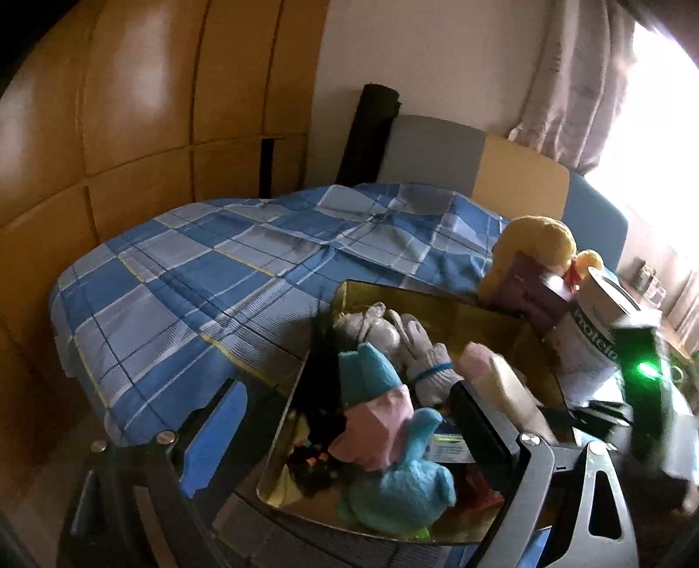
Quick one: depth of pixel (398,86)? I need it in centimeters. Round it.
92 centimeters
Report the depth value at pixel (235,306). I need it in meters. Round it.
0.34 meters
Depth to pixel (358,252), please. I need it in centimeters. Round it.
49 centimeters
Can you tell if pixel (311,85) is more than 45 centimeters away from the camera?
yes
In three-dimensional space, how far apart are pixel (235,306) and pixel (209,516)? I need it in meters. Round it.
0.26 meters
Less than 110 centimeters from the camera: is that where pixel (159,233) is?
yes
